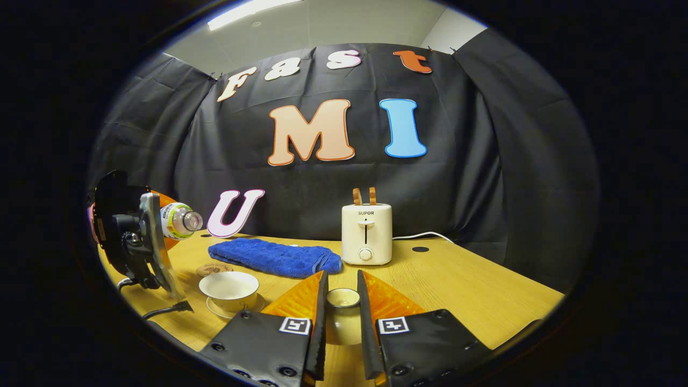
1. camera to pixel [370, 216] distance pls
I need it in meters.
0.412 m or so.
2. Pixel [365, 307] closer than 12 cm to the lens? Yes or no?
Yes
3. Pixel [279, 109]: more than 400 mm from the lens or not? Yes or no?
Yes
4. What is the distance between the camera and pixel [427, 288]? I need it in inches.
Close to 10.4 in.
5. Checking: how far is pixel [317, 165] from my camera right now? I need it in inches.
28.7 in from the camera.
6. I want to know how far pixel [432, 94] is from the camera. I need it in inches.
The camera is 24.7 in from pixel [432, 94].
